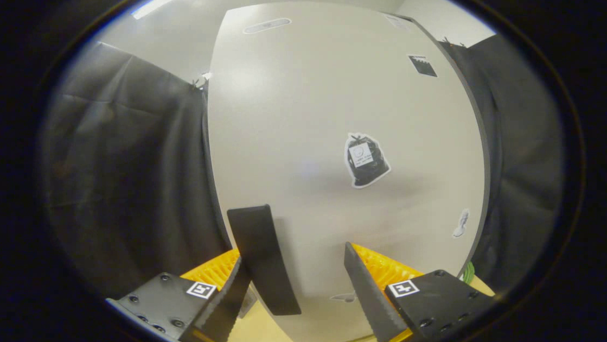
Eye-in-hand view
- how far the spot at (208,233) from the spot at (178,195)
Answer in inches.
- About 9.8 inches
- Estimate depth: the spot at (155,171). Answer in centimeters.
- About 52.1 centimeters
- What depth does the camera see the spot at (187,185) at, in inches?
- About 26.6 inches
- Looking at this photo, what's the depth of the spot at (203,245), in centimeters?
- About 64.7 centimeters
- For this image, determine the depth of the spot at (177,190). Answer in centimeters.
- About 61.0 centimeters
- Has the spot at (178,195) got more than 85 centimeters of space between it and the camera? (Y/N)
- N
